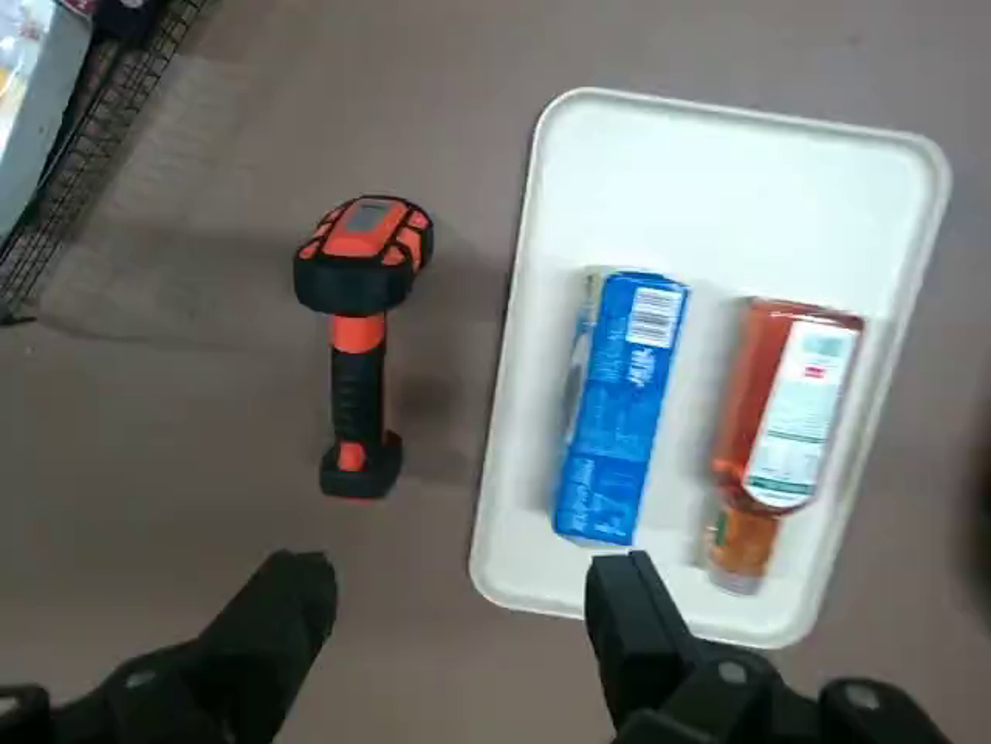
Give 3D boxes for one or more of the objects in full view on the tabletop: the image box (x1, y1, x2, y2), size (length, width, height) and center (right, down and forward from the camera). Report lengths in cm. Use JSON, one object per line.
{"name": "orange black power drill", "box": [294, 195, 434, 499], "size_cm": [18.9, 6.7, 9.2], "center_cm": [-8.4, -1.7, 39.1]}

